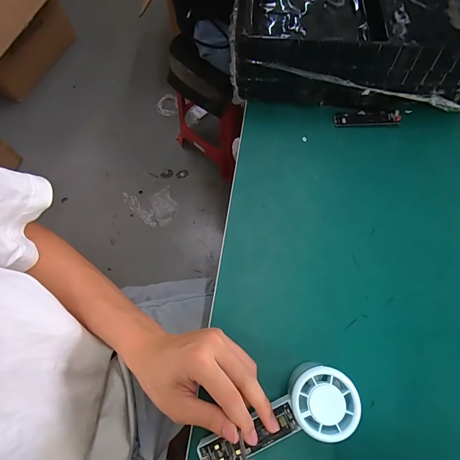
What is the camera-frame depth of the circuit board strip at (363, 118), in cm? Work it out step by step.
Opposite edges: (333, 119), (401, 117)
Actual size across the view ≈ 9.9 cm
Size in pixels = √((401 − 333)² + (119 − 117)²) = 68 px
Focal length ≈ 300 px
Depth = focal length × actual size / size in pixels = 300 × 9.9 / 68 = 43.7 cm
